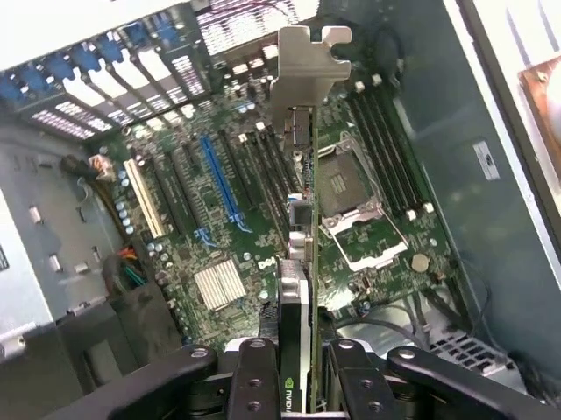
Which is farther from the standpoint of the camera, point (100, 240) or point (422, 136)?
point (422, 136)

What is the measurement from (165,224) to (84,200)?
0.081 meters

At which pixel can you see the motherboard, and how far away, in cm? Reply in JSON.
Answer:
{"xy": [228, 219], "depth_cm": 37.3}

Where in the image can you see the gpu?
[302, 254]

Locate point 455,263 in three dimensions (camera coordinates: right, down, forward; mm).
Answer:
(190, 54, 372)

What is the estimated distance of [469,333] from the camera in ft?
1.233

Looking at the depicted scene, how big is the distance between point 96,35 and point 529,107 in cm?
46.0

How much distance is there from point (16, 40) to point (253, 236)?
0.249 metres

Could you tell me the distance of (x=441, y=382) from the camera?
3.42 inches

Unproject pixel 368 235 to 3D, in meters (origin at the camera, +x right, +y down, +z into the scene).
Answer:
(0.097, 0.024, 0.378)

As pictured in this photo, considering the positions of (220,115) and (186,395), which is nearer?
(186,395)

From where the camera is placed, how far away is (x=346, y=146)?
0.376 m

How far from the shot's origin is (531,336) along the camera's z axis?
29.7 cm

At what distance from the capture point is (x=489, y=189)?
0.899 feet

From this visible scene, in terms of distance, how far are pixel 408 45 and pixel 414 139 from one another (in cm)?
10.1

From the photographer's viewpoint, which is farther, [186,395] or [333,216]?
[333,216]

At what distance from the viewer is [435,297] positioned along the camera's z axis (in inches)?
15.33

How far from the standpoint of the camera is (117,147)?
37.1 centimetres

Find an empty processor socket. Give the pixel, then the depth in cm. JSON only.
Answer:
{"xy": [351, 210], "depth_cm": 37.4}

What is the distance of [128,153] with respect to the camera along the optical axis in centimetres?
37.1
